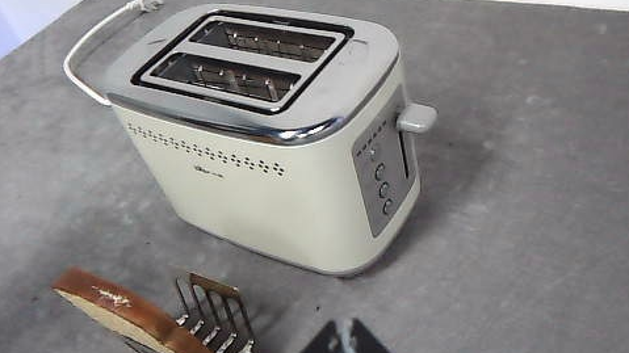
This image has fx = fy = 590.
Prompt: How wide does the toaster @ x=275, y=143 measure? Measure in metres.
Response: Best guess: 0.274 metres.

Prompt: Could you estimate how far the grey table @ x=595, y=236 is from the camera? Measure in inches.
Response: It's 20.2 inches away.

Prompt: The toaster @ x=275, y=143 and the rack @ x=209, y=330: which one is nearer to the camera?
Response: That would be the toaster.

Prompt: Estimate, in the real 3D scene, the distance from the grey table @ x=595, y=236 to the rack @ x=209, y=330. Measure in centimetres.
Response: Just about 34.7 centimetres.

